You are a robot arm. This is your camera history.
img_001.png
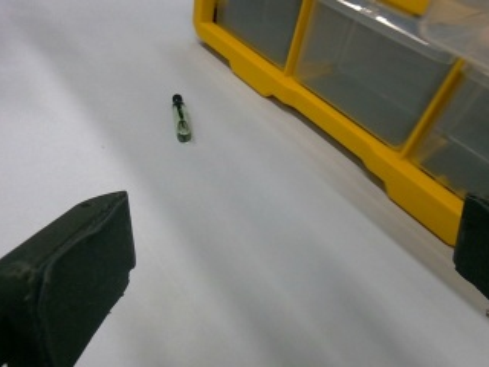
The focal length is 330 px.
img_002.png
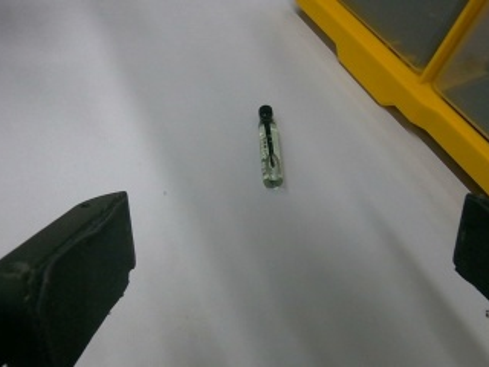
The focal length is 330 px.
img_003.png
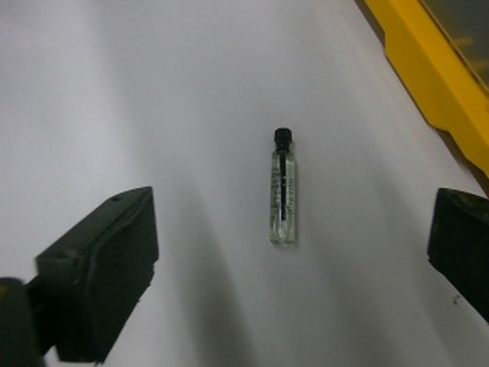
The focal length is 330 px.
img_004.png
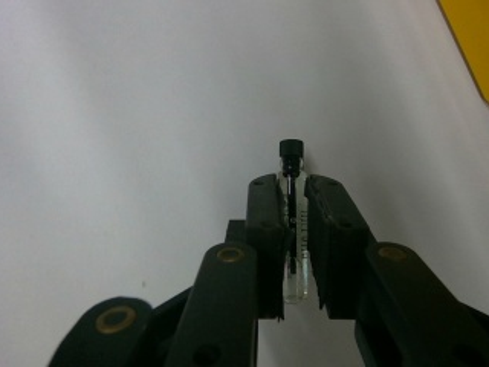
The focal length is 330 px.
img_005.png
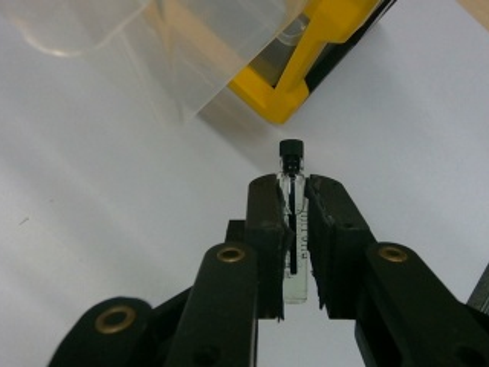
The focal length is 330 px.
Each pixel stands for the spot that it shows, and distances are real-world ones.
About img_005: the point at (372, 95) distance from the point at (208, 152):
14 centimetres.
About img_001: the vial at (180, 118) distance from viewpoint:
25 centimetres.
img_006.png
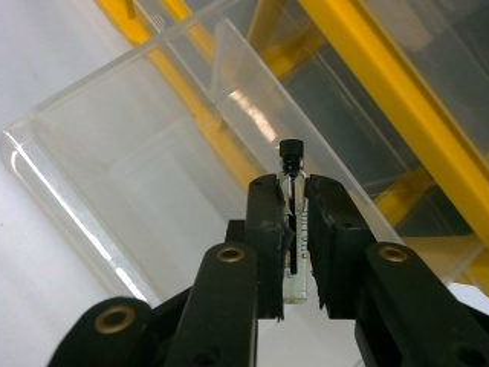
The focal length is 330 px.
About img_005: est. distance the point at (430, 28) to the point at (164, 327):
33 centimetres.
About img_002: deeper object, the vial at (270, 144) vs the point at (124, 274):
The vial at (270, 144).
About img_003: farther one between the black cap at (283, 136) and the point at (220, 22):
The point at (220, 22).
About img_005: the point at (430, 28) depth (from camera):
29 centimetres.
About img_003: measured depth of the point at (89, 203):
14 centimetres.
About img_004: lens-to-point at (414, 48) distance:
13 centimetres.
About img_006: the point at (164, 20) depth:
21 centimetres.
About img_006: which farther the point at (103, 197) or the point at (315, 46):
The point at (103, 197).
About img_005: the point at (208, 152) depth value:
24 centimetres.
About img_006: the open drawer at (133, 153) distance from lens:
29 centimetres.
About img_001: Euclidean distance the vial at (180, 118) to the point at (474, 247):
21 centimetres.
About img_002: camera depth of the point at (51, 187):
16 centimetres.
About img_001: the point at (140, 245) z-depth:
17 centimetres.
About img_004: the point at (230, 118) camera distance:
12 centimetres.
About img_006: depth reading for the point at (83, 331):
6 centimetres.
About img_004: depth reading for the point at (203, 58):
13 centimetres.
